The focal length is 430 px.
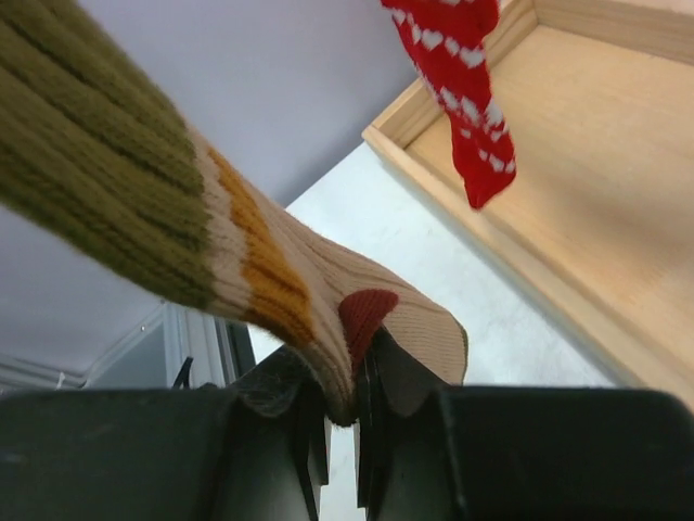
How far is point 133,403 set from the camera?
1.31 inches

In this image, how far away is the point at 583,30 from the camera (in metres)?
0.41

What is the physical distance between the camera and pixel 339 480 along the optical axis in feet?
1.13

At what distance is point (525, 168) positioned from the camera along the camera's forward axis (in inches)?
15.07

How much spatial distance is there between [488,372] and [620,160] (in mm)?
198

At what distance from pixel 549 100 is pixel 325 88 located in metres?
0.24

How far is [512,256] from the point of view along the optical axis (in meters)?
0.30

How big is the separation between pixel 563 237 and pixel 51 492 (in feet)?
1.18

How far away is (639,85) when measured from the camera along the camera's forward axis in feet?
1.17

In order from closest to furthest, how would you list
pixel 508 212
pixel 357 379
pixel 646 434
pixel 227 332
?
pixel 646 434, pixel 357 379, pixel 508 212, pixel 227 332

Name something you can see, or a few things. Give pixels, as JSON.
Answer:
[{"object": "red sock", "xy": [461, 76]}, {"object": "striped sock", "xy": [271, 271]}]

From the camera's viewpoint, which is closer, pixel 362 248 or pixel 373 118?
pixel 362 248

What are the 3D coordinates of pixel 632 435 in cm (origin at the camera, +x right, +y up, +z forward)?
(2.1, -1.3, 3.1)

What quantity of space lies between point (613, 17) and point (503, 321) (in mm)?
284

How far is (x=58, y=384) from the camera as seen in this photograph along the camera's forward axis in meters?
0.64

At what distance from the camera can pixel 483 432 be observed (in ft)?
0.10

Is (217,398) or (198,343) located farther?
(198,343)

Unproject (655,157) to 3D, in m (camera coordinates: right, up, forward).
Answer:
(0.236, 0.076, 0.320)
